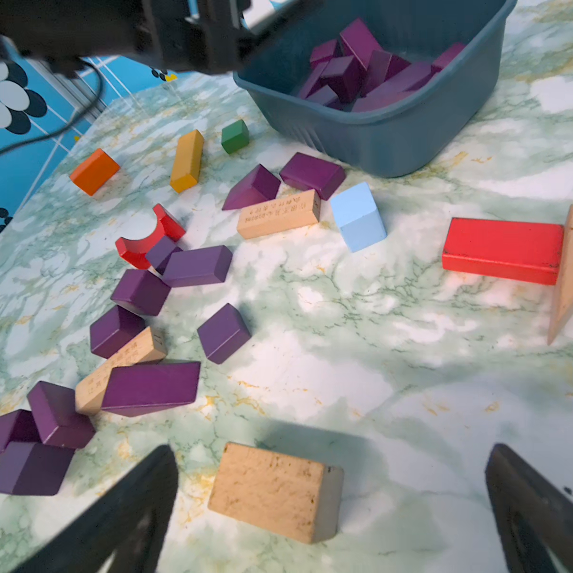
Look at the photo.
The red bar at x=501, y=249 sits 18.6 cm from the camera.
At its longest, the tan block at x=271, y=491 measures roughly 6.4 cm.
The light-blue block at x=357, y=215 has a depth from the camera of 21.8 cm.
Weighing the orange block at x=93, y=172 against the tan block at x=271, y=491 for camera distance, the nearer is the tan block.
